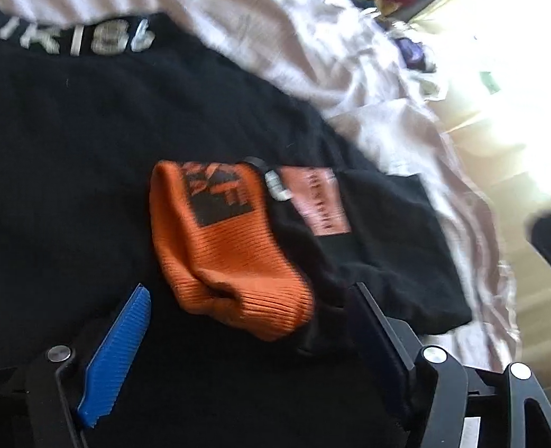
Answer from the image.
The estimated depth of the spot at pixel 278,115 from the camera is 0.21 m.
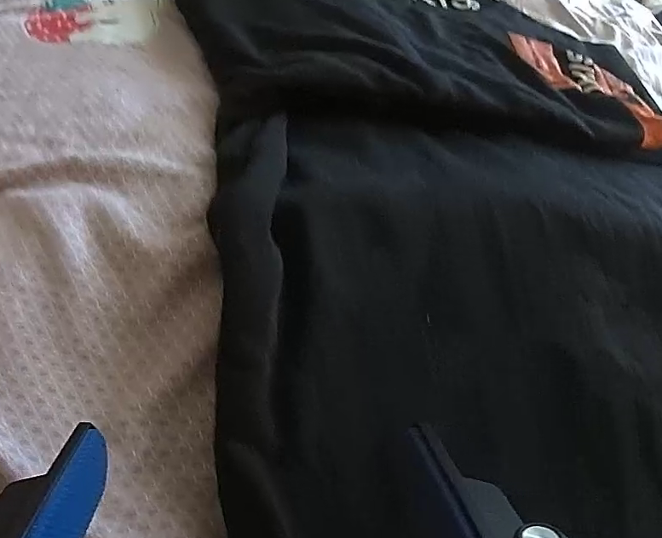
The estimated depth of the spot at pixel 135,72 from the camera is 0.24 m.
